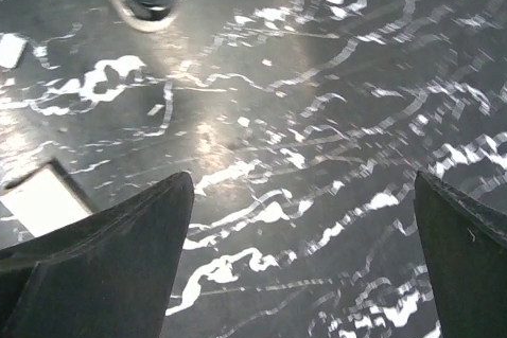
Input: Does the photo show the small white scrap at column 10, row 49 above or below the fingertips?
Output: above
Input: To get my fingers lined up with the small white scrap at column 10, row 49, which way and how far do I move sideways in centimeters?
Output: left 18.0
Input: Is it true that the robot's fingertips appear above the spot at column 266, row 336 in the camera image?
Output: yes
